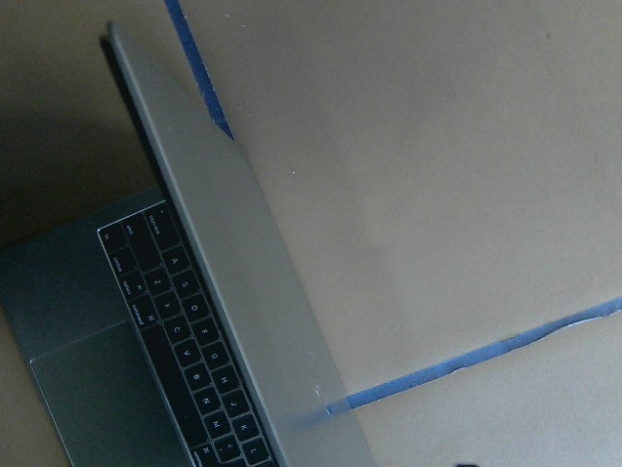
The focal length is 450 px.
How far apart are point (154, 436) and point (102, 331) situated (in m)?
0.087

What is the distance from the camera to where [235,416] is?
317 mm

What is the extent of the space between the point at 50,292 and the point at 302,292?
0.191 metres

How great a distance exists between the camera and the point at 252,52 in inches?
13.17

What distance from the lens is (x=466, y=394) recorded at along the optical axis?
33.0cm

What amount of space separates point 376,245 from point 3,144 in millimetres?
295

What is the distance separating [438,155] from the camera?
327 mm

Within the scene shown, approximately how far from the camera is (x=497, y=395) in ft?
1.077

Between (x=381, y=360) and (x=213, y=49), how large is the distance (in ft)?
0.856

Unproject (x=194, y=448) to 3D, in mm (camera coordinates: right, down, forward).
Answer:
(-83, 153, 322)

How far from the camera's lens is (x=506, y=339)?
0.327 meters

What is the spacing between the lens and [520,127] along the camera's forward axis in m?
0.323

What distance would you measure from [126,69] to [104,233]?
235 millimetres

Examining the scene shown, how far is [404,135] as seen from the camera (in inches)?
12.94

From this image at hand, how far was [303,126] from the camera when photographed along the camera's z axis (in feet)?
1.093

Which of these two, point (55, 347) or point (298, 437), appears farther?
point (55, 347)

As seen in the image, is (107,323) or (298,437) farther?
(107,323)

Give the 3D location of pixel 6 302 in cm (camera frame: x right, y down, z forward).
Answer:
(-23.3, 5.3, 34.5)

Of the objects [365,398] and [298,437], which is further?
[365,398]

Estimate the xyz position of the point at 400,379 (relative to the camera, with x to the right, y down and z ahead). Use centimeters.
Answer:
(6.6, 10.7, 33.2)

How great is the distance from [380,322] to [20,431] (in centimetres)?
29.0
